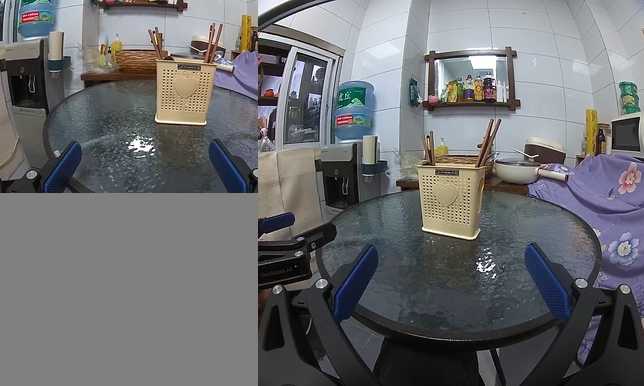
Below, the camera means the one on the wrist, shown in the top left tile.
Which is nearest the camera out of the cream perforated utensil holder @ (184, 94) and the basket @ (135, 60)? cream perforated utensil holder
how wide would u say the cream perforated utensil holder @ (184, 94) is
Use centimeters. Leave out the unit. 13.0
